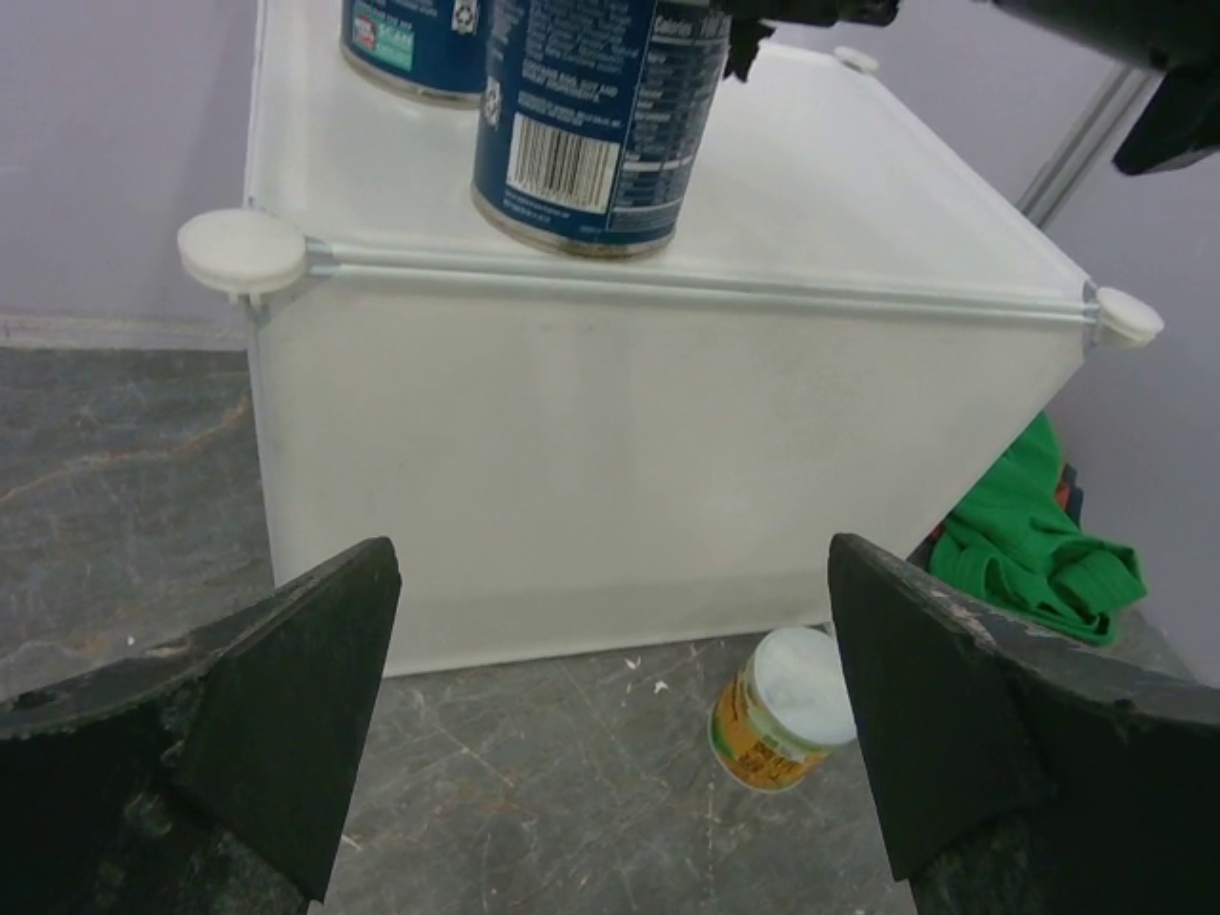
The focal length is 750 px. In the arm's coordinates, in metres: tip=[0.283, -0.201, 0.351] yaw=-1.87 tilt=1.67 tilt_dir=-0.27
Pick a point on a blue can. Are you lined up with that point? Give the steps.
Blue can: pixel (422, 48)
Where the gripper would land if lowered straight down: below the picture
Offset right in the picture ≈ -0.086 m
Offset up in the picture ≈ 0.264 m
Picture right, in the arm's axes = (cos(yaw), sin(yaw)) = (cos(-1.87), sin(-1.87)) = (-0.295, -0.956)
Picture up, in the arm's axes = (-sin(yaw), cos(yaw)) = (0.956, -0.295)
Move = offset right × picture right + offset up × picture up = -0.086 × (-0.295, -0.956) + 0.264 × (0.956, -0.295) = (0.278, 0.004) m
Goal = tip + move = (0.283, -0.201) + (0.278, 0.004) = (0.561, -0.197) m
Length of the move = √(0.278² + 0.004²) = 0.278 m
Lined up (within 0.02 m)? 0.278 ≥ 0.02, so no
